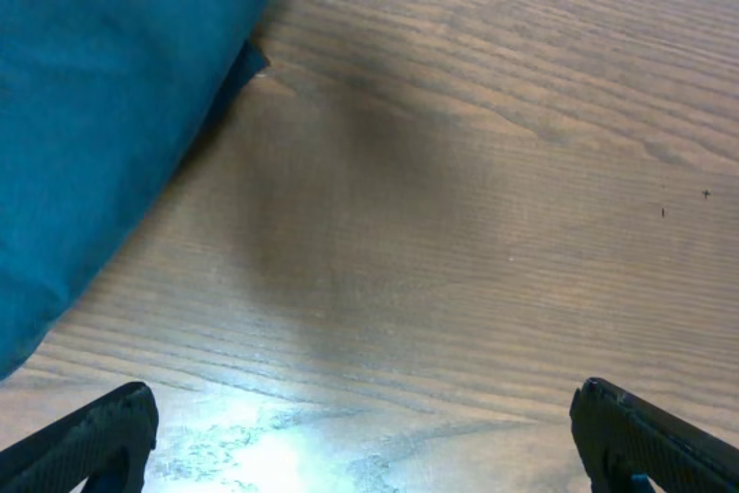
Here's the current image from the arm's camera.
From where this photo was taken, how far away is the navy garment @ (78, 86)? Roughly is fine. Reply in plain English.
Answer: The z-distance from the camera to the navy garment is 18 centimeters.
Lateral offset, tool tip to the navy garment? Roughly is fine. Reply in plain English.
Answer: The lateral offset of the navy garment from the gripper fingertips is 12 centimeters left.
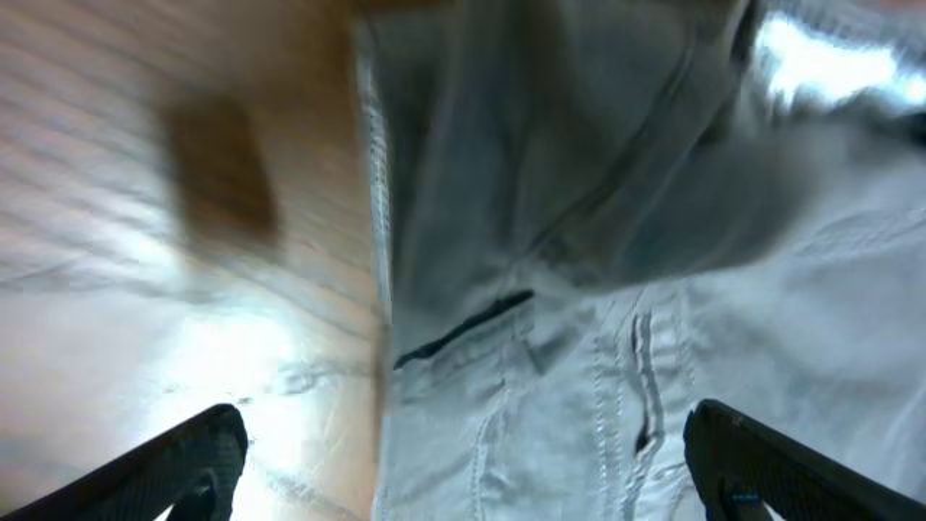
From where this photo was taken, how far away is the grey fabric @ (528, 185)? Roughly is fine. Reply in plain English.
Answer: The z-distance from the camera to the grey fabric is 15 centimeters.
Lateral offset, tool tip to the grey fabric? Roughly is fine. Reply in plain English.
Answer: The lateral offset of the grey fabric from the gripper fingertips is 2 centimeters right.
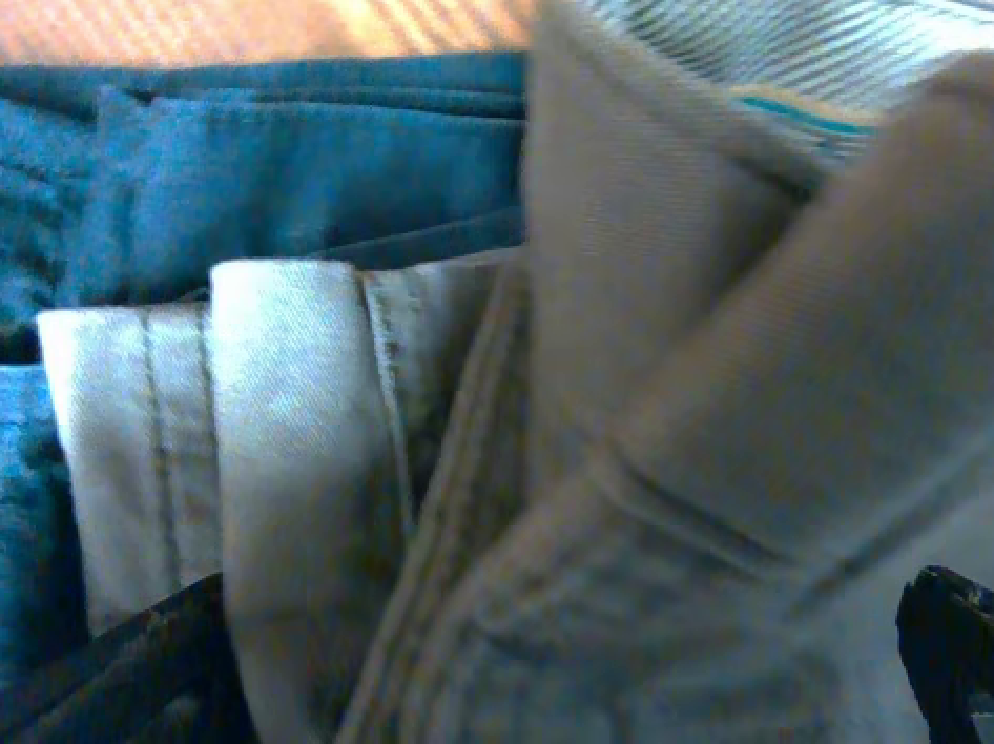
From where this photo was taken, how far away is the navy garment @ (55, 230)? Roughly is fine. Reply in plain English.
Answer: The z-distance from the camera to the navy garment @ (55, 230) is 12 centimeters.
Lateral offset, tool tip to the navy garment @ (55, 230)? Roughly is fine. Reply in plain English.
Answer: The lateral offset of the navy garment @ (55, 230) from the gripper fingertips is 10 centimeters left.
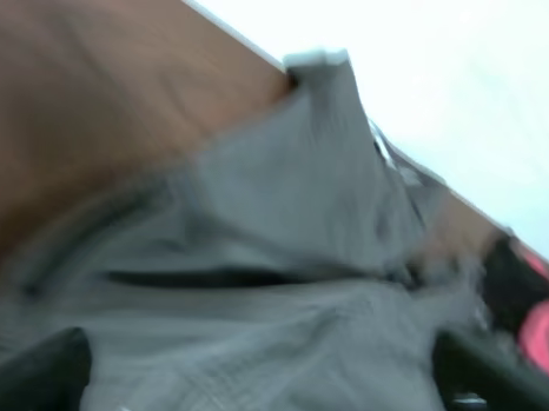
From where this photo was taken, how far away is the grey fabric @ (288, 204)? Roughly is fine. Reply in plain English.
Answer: The z-distance from the camera to the grey fabric @ (288, 204) is 37 centimeters.
